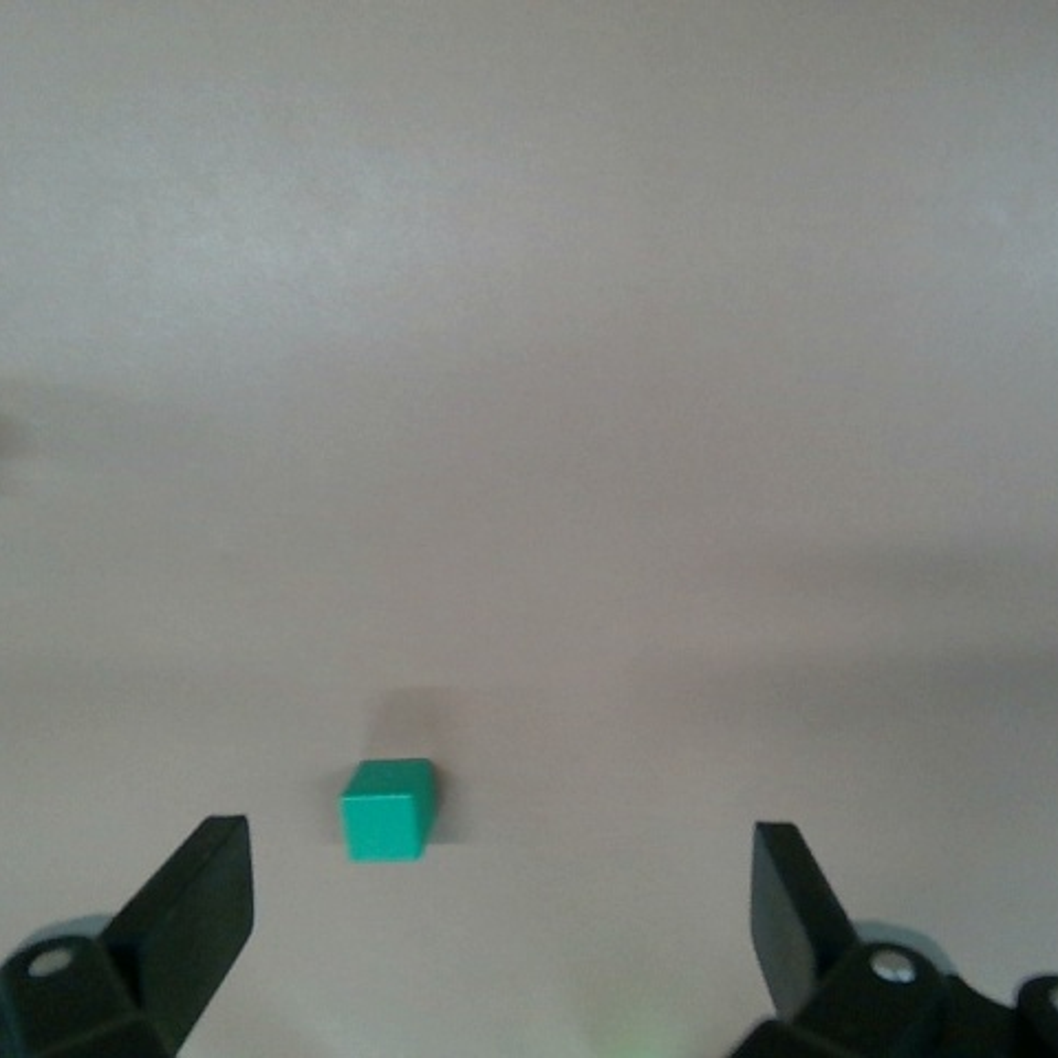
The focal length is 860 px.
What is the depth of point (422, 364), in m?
0.536
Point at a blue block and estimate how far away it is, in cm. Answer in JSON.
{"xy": [389, 799], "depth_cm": 54.9}
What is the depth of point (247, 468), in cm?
55.6
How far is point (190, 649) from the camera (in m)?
0.587
